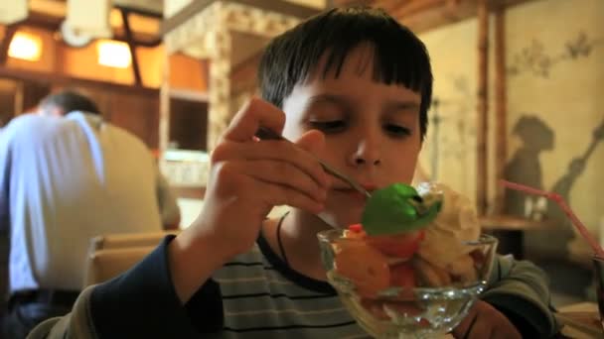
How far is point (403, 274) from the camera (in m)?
0.40
